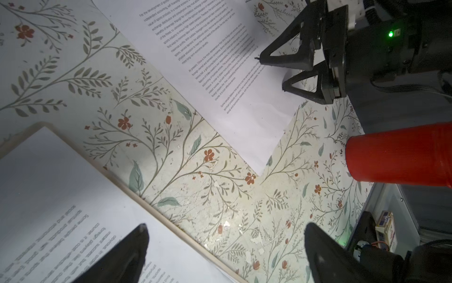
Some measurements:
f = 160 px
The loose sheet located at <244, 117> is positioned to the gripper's right.
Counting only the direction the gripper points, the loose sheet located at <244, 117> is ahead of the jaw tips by 0.184 m.
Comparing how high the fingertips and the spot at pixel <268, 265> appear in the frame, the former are higher.
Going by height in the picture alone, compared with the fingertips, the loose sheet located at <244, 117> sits higher.
